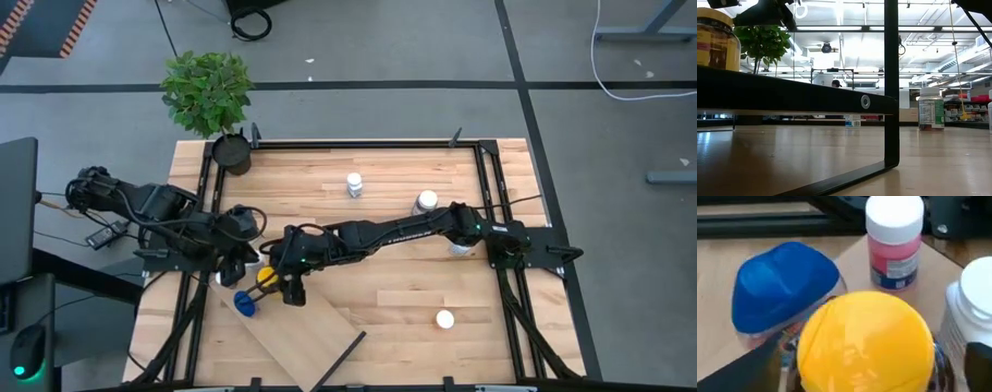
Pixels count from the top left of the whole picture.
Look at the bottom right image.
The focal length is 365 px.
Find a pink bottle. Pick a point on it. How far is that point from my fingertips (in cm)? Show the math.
Where the fingertips would meet: at (878, 355), depth ≈ 10.9 cm
Pink bottle: at (894, 230), depth ≈ 24.1 cm
Forward = object depth − fingertip depth = 24.1 − 10.9 = 13.2 cm
Right of the fingertips ≈ 2.4 cm
Down from the fingertips ≈ -6.0 cm
Total distance = √(forward² + right² + down²) = √(13.2² + 2.4² + (-6.0)²) = 14.7 cm
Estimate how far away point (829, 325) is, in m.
0.13
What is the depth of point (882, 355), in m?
0.12
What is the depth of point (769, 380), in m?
0.09
